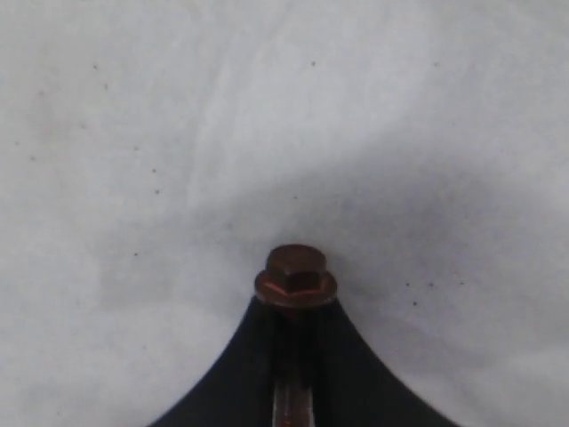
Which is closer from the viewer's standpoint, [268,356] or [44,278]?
[268,356]

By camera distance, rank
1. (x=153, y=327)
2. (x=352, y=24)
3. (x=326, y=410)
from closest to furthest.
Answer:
1. (x=326, y=410)
2. (x=352, y=24)
3. (x=153, y=327)

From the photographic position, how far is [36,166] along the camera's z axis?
0.375 feet

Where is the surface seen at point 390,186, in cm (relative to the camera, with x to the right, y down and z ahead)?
(2.8, -0.2, 12.0)

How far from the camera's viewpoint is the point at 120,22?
4.14 inches

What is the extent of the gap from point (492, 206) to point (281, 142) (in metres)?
0.062

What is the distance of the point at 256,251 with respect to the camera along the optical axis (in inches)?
4.87

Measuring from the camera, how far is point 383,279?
0.419ft

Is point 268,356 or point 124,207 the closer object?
point 268,356

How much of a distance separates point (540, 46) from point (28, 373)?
17.1cm

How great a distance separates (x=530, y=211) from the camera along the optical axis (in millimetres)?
123

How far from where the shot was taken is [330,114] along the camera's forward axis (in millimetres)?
113

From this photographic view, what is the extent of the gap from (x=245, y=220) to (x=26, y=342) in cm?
7.6

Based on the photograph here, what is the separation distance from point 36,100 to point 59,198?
0.026m

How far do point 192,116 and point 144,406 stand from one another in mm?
92

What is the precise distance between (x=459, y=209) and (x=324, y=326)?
5.6cm

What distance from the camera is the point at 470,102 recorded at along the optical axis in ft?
0.374

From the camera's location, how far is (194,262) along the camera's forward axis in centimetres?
12.4

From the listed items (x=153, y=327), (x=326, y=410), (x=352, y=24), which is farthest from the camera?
(x=153, y=327)

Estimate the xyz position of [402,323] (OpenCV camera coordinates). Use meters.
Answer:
(0.034, 0.039, 0.132)

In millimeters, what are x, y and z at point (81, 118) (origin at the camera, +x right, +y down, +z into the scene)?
(-53, -19, 111)

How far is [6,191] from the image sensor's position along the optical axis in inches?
4.56
